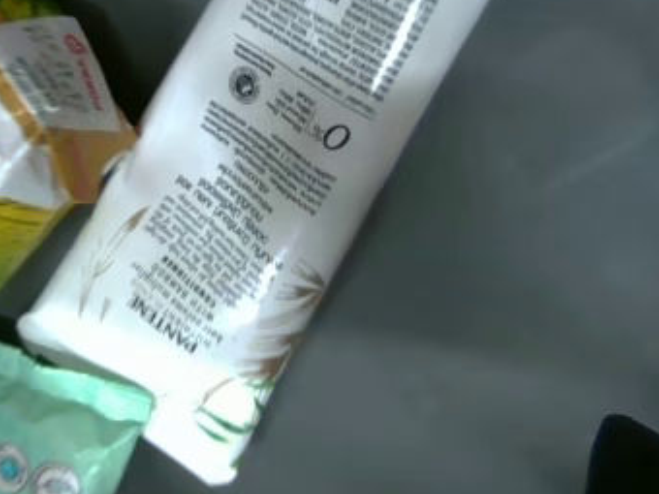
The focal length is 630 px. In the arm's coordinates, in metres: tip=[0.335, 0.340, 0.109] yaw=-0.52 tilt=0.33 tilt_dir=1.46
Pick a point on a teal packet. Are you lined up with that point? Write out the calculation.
Teal packet: at (47, 421)
Going straight down, the gripper lands at: (291, 330)
Offset right in the image ≈ -0.069 m
Offset up in the image ≈ -0.034 m
Image right, in the arm's axes = (cos(yaw), sin(yaw)) = (cos(-0.52), sin(-0.52)) = (0.868, -0.497)
Image up, in the arm's axes = (-sin(yaw), cos(yaw)) = (0.497, 0.868)
Move = offset right × image right + offset up × image up = -0.069 × (0.868, -0.497) + (-0.034) × (0.497, 0.868) = (-0.077, 0.005) m
New position = tip + move = (0.335, 0.340) + (-0.077, 0.005) = (0.258, 0.345) m
Distance to move = √((-0.077)² + 0.005²) = 0.077 m
Lined up (within 0.02 m)? 0.077 ≥ 0.02, so no
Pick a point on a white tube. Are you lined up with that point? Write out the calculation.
White tube: at (185, 293)
Going straight down, the gripper lands at: (291, 330)
Offset right in the image ≈ -0.026 m
Offset up in the image ≈ 0.008 m
Image right, in the arm's axes = (cos(yaw), sin(yaw)) = (cos(-0.52), sin(-0.52)) = (0.868, -0.497)
Image up, in the arm's axes = (-sin(yaw), cos(yaw)) = (0.497, 0.868)
Move = offset right × image right + offset up × image up = -0.026 × (0.868, -0.497) + 0.008 × (0.497, 0.868) = (-0.019, 0.020) m
New position = tip + move = (0.335, 0.340) + (-0.019, 0.020) = (0.316, 0.360) m
Distance to move = √((-0.019)² + 0.020²) = 0.028 m
Lined up (within 0.02 m)? 0.028 ≥ 0.02, so no
